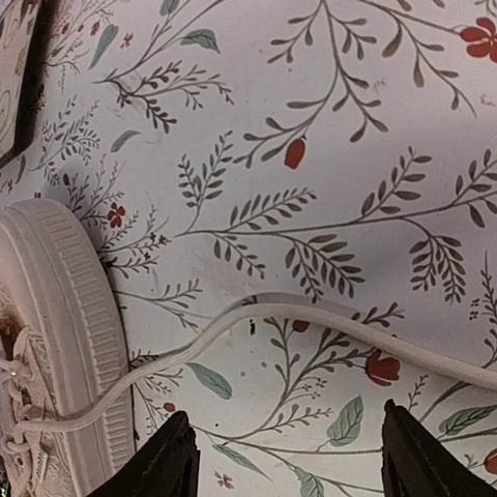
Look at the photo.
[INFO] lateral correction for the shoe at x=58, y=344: left
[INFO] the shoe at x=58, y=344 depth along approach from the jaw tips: 0.042 m
